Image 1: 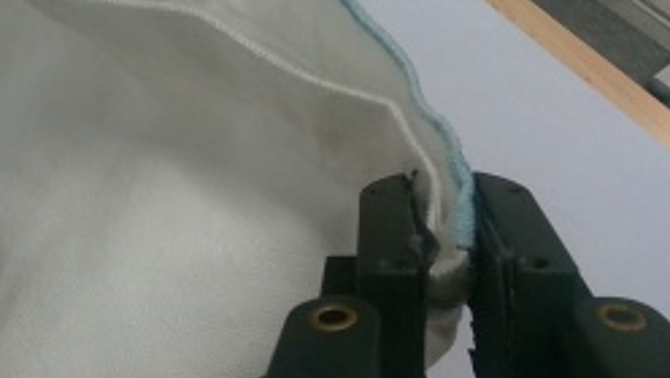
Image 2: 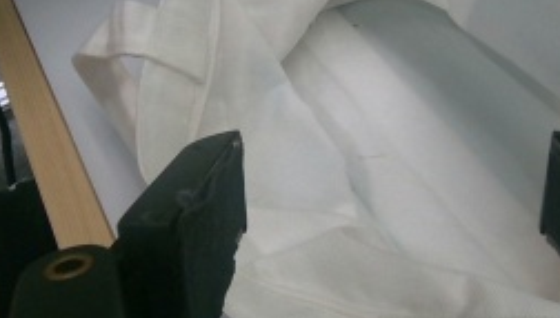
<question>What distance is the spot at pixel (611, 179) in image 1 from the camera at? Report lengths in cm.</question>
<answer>34.5 cm</answer>
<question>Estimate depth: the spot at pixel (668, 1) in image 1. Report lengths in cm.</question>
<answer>160.4 cm</answer>
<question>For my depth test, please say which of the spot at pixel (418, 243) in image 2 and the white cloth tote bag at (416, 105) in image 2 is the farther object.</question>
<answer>The white cloth tote bag at (416, 105) in image 2</answer>
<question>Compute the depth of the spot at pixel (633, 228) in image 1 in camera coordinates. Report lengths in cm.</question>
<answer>32.6 cm</answer>
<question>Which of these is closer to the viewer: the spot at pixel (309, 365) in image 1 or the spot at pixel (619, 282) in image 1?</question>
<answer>The spot at pixel (309, 365) in image 1</answer>
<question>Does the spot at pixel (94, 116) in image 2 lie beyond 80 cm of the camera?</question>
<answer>No</answer>
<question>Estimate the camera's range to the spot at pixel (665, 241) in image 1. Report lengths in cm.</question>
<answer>32.3 cm</answer>
